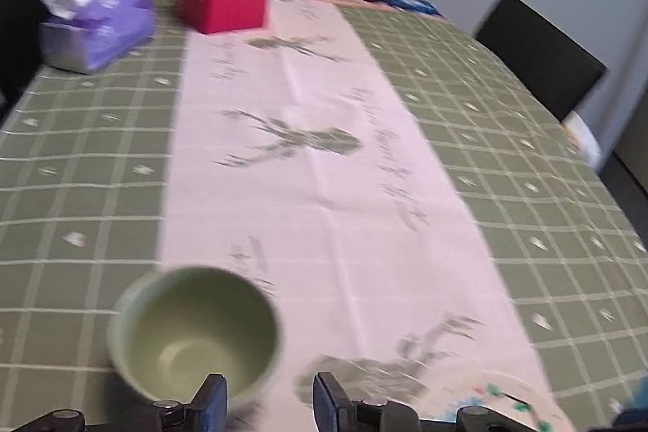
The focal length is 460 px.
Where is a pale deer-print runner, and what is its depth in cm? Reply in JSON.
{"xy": [307, 181], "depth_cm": 43.3}
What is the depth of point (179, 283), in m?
0.28
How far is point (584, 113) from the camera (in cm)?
123.9
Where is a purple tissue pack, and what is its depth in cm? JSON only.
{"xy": [109, 26], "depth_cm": 53.1}
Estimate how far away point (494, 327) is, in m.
0.34
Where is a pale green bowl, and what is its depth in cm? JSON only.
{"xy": [187, 324], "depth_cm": 29.4}
